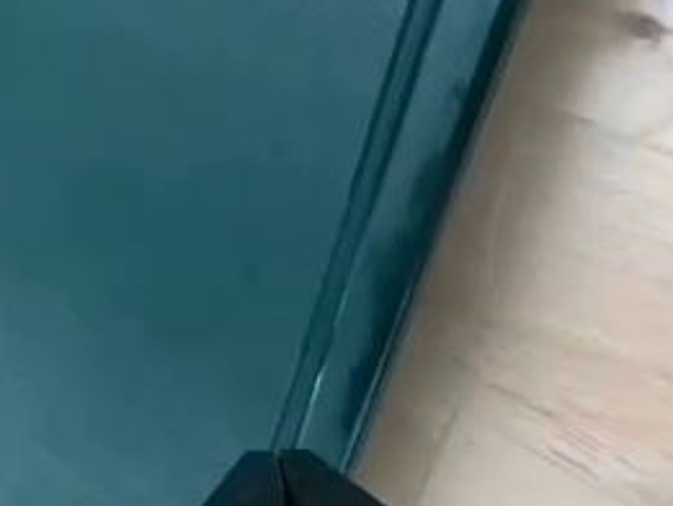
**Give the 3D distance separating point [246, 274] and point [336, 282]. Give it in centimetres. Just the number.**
2.0

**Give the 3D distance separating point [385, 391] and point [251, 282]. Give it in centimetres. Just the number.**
3.3

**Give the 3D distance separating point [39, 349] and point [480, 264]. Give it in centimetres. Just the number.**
10.8

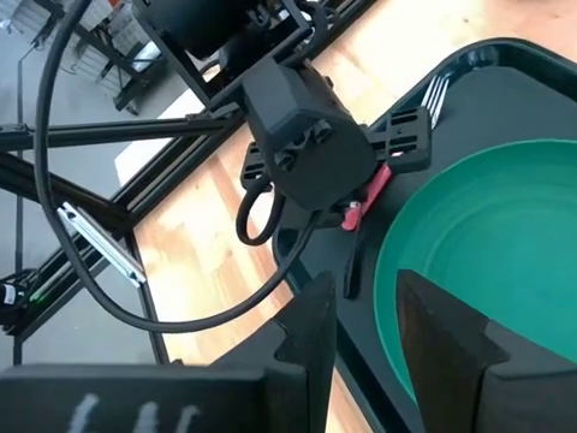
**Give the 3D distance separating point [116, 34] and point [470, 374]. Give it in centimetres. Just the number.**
279.6

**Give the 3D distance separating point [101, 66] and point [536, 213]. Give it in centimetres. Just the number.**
257.5

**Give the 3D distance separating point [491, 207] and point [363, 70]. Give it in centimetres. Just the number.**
26.0

